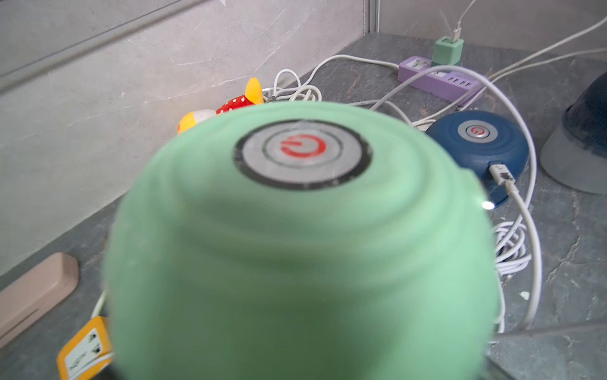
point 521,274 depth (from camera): 21.5 centimetres.
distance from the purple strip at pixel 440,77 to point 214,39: 46.6 centimetres.
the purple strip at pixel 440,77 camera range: 39.5 centimetres.
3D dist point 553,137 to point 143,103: 66.1 centimetres.
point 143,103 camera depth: 43.2 centimetres.
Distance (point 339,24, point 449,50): 38.6 centimetres.
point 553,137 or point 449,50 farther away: Point 449,50.
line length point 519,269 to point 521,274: 0.5 centimetres.
